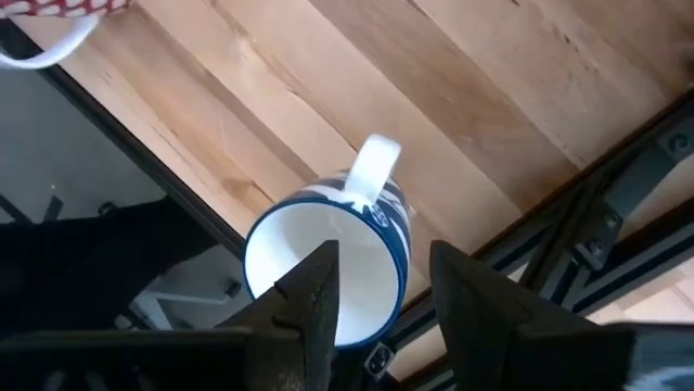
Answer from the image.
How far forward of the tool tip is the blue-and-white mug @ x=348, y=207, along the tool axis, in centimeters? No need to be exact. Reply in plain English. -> The blue-and-white mug @ x=348, y=207 lies ahead of the gripper tips, along the gripper axis, by 5 cm.
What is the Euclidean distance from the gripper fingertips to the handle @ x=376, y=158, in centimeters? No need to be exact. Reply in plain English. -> From the fingertips, the distance to the handle @ x=376, y=158 comes to 7 cm.
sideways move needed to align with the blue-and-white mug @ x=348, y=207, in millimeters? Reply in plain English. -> To line the gripper up with the blue-and-white mug @ x=348, y=207, it needs to move 13 mm left.
